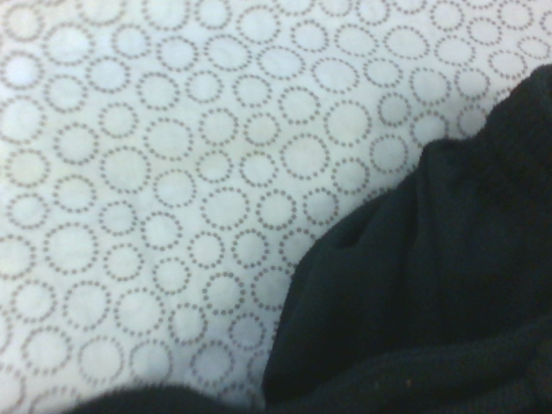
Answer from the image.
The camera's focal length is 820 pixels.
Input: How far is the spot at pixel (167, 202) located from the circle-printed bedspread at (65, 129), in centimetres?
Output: 4.5 centimetres
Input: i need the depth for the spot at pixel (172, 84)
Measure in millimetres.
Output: That's 298 millimetres.
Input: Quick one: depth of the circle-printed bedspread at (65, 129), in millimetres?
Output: Looks like 290 millimetres.
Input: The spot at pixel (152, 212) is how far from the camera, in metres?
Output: Close to 0.292 metres.
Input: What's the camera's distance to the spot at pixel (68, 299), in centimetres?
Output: It's 28.0 centimetres away.
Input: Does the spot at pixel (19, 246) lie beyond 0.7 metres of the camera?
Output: no
